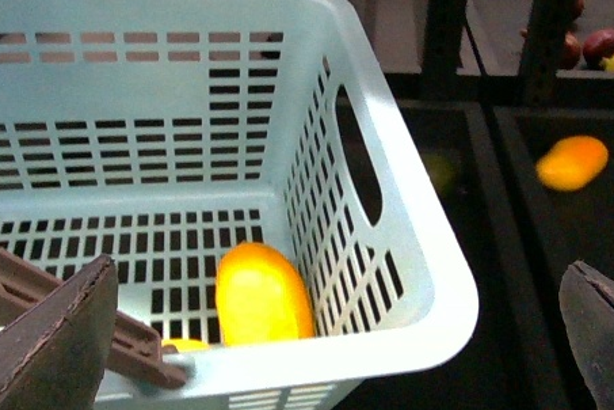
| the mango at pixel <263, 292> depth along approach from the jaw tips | 7.6 inches. |
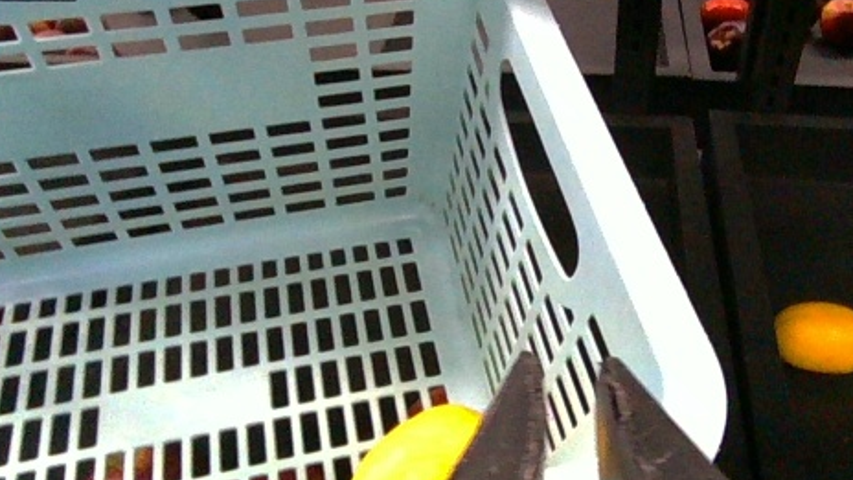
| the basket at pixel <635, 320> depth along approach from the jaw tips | 3.9 inches. |
